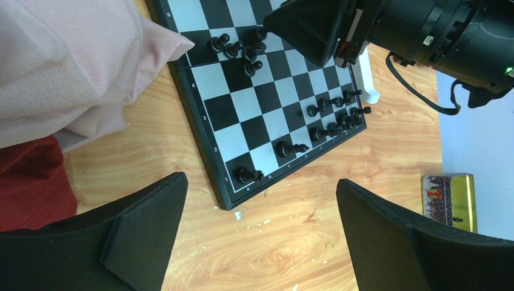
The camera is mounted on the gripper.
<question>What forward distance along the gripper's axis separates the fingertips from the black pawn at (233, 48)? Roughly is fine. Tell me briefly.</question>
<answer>16 centimeters or so.</answer>
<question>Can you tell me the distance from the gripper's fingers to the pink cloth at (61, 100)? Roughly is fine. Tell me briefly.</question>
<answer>It's 10 centimeters.</answer>
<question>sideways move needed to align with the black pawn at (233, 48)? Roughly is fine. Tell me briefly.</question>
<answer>Just about 3 centimeters left.</answer>
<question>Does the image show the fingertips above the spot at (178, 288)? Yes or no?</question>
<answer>Yes.</answer>
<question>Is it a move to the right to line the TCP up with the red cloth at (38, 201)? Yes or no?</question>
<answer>no</answer>
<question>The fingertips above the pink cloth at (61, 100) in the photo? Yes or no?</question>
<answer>No.</answer>
